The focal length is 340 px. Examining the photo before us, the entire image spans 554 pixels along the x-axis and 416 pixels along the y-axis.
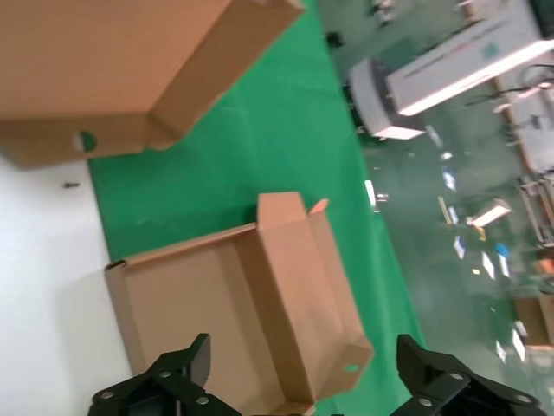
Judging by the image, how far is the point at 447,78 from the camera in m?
2.03

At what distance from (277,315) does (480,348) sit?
3.10m

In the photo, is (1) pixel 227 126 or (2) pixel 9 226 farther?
(1) pixel 227 126

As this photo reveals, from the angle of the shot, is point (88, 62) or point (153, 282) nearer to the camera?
point (88, 62)

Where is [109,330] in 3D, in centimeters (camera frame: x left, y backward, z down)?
(17.1, -34.0, 12.2)

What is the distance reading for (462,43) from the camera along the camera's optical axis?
1.96 m

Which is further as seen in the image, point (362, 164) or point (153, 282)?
point (362, 164)

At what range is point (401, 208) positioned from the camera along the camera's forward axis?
2575 mm

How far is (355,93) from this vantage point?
2208mm

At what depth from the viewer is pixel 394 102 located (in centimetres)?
227.6

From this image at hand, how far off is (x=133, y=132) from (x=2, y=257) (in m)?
0.19

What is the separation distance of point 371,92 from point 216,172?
1908 mm

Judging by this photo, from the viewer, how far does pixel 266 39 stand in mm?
312

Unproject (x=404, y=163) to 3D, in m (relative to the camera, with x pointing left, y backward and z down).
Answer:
(-1.051, -2.828, -0.389)

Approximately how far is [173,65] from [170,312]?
269 millimetres

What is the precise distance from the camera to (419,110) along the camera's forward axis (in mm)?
2304

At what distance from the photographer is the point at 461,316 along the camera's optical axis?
2.76 meters

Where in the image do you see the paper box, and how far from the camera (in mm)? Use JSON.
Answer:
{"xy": [216, 304], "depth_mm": 425}
